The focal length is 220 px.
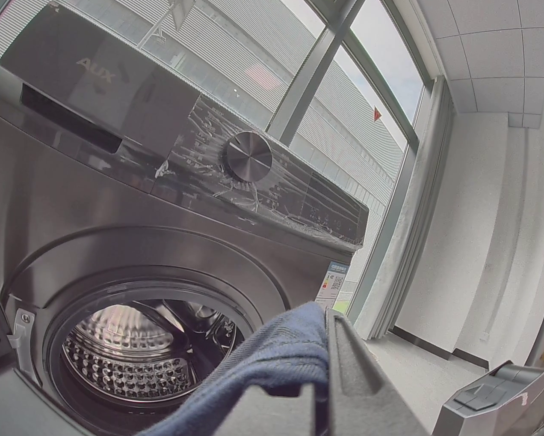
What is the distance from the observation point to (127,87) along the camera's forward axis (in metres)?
0.179

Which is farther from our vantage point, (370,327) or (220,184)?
(370,327)

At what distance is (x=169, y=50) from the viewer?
0.764 meters

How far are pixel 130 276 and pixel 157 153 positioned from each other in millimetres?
141

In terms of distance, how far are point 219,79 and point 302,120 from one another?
0.469 meters

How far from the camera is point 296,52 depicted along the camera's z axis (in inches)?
42.07

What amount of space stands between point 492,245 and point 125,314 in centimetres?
273.2

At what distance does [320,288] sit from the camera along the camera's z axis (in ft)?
1.310

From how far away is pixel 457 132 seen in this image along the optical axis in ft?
6.022

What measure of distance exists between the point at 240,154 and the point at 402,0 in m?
2.105

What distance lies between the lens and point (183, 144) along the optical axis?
0.220m

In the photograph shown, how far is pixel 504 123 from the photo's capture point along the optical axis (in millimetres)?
1459

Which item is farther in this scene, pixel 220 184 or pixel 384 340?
pixel 384 340

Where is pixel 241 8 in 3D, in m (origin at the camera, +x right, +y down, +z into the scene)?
(-0.204, -1.031, 0.842)

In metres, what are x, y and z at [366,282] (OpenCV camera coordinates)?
(0.778, 0.564, 1.752)

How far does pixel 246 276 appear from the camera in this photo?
31.4 cm

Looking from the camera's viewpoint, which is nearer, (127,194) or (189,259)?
(127,194)

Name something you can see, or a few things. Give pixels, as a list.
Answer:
- blue cloth [266, 371]
